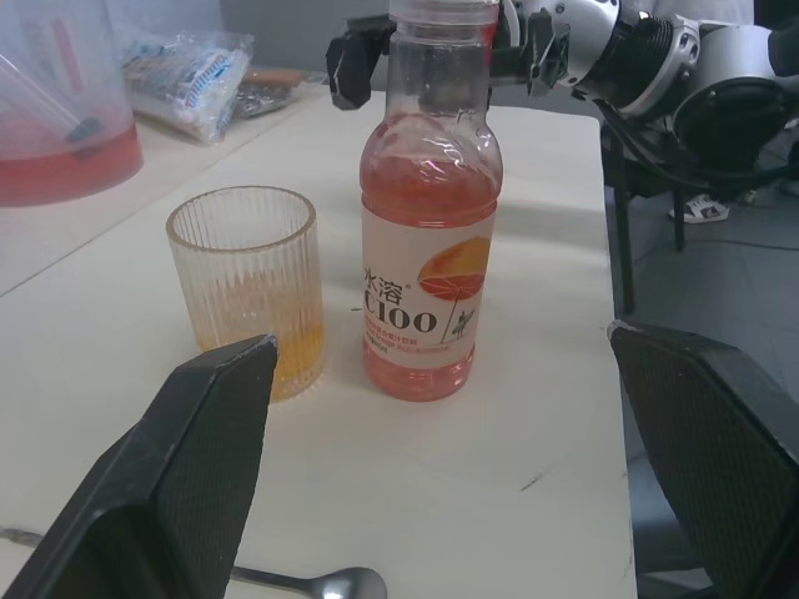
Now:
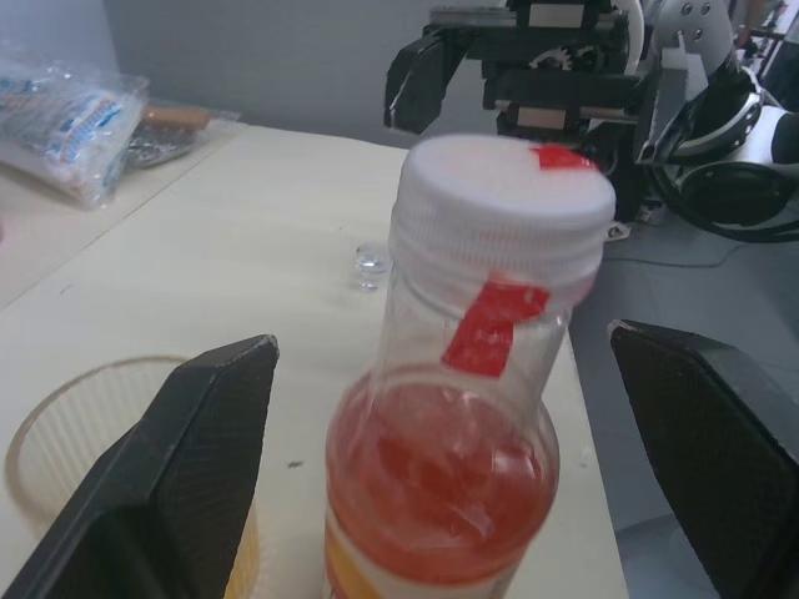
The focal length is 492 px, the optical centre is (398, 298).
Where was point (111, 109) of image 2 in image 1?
[225, 62]
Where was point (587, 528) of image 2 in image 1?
[597, 366]
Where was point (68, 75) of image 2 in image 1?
[191, 40]
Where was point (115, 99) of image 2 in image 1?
[227, 54]
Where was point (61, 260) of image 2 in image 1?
[185, 178]
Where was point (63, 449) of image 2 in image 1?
[194, 236]
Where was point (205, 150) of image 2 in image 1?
[298, 105]
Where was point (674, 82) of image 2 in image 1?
moved
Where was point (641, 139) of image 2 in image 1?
moved
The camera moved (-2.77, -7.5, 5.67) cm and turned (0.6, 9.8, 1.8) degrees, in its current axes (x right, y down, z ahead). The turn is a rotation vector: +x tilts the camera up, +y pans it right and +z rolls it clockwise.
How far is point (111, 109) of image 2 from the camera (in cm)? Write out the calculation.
Same point in image 1: (225, 62)
Lens distortion: small
Without the rotation = (225, 62) rotated by (-0.6, -9.8, -1.8) degrees = (116, 57)
Disparity in y = 57 - 109 = -52 px
Pixels from centre = 57 - 298 = -241 px
Depth = (focal length * move down - pixels from centre * move ahead) / disparity = (492 * (-7.5) - (-241) * 5.67) / (-52) = (-3690 - (-1366.47)) / (-52) = -2323.53 / (-52) = 44.7 cm
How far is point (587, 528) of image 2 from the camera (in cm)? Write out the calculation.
Same point in image 1: (597, 366)
Lens distortion: small
Without the rotation = (597, 366) rotated by (-0.6, -9.8, -1.8) degrees = (507, 363)
Disparity in y = 363 - 528 = -165 px
Pixels from centre = 363 - 298 = 65 px
Depth = (focal length * move down - pixels from centre * move ahead) / disparity = (492 * (-7.5) - 65 * 5.67) / (-165) = (-3690 - 368.55) / (-165) = -4058.55 / (-165) = 24.6 cm
